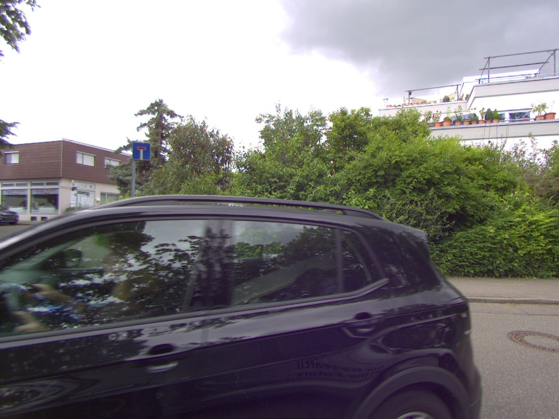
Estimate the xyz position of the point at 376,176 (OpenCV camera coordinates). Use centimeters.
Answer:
(244, -79, 846)

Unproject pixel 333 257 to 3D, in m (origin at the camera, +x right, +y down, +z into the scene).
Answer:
(0.51, 0.44, 3.20)

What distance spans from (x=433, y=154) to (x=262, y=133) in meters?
4.54

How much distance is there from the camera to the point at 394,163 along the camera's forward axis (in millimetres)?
8770

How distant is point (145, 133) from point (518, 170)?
19758 millimetres

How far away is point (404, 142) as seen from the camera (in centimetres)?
958

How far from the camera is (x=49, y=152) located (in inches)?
1257

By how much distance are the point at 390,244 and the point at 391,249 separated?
0.42 ft

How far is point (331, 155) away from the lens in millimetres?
9405

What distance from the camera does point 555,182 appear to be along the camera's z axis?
9041 mm

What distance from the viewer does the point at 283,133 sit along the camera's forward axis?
11.0m

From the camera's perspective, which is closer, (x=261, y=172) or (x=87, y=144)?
(x=261, y=172)

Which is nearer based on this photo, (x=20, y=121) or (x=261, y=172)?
(x=261, y=172)

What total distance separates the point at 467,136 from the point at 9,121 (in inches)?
1195

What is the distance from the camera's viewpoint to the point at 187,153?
41.7 feet

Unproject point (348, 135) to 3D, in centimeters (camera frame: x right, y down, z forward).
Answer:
(205, -211, 1009)

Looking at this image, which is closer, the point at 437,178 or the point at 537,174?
the point at 437,178

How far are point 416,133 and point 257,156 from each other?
4835 millimetres

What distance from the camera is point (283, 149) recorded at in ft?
32.7

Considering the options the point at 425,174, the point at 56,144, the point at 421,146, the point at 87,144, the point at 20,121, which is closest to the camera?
the point at 425,174

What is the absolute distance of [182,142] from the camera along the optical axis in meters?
12.2

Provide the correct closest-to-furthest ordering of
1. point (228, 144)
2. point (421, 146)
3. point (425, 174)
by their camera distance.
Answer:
point (425, 174) → point (421, 146) → point (228, 144)

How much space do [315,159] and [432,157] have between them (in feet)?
9.71
